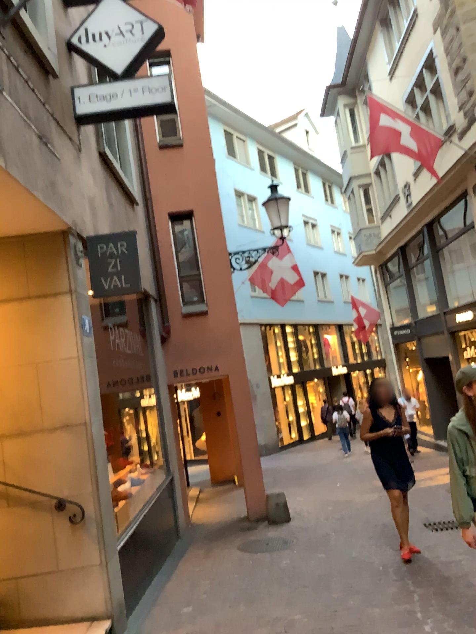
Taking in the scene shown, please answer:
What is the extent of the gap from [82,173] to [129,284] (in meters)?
1.07

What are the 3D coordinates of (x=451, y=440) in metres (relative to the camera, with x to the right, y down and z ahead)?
(1.23, 0.75, 3.05)

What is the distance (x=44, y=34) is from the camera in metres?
3.95

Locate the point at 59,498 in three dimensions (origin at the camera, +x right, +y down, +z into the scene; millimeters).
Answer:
(-1291, 1367, 3867)

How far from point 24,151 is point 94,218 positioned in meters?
1.23

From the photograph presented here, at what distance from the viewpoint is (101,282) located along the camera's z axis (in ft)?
13.9

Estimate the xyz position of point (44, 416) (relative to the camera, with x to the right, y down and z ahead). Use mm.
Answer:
(-1430, 789, 3953)

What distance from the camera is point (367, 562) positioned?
187 inches

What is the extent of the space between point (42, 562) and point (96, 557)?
1.26 ft

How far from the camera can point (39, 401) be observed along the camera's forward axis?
396 centimetres

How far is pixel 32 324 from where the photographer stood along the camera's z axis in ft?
13.2

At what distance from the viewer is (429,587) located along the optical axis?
161 inches

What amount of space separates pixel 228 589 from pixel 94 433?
6.34ft

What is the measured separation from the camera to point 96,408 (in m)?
4.08

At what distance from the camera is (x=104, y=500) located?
12.8 ft

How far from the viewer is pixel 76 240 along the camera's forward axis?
418cm
